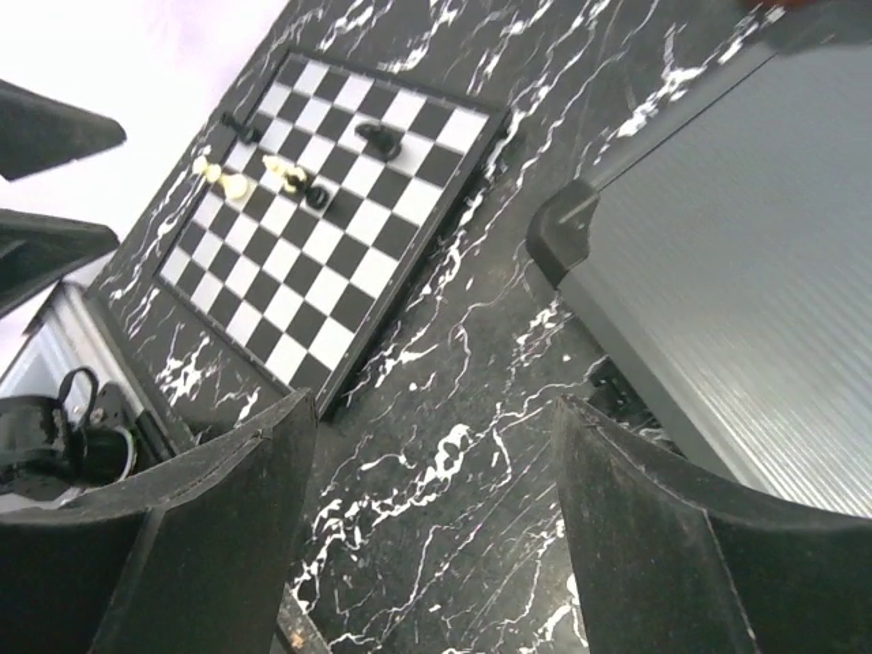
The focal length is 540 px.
Do I correct left or right to get aligned with the black pawn at x=376, y=135?

Left

Do I correct left or right to get aligned with the chessboard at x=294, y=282?

Left

Determine if the end effector, advanced 0.14 metres along its pointing direction, would still be short of the black pawn at x=376, y=135. (yes/no)

Yes

How much reach is still needed along the approach axis to get level with the chessboard?

Approx. 0.276 metres

